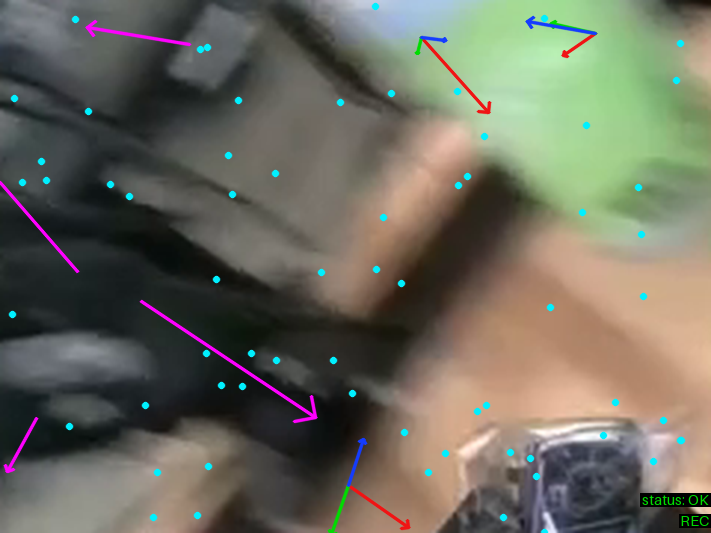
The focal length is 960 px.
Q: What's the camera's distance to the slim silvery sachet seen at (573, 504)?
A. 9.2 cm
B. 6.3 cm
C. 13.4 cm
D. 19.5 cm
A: A
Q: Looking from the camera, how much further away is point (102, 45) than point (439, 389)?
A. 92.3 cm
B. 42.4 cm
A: B
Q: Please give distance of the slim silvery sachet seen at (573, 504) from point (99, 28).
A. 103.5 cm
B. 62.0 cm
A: A
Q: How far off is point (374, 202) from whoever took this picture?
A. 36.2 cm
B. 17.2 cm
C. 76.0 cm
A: C
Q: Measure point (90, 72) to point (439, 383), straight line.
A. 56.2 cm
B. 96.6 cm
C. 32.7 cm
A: A
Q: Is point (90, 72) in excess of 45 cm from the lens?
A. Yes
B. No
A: A
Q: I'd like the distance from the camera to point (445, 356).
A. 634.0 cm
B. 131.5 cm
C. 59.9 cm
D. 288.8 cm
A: C
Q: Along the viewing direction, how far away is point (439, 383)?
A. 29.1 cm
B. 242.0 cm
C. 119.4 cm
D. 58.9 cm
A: D
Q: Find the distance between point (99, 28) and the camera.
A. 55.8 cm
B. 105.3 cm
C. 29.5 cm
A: B
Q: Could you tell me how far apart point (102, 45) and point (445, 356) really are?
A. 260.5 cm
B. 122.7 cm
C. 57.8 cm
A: C
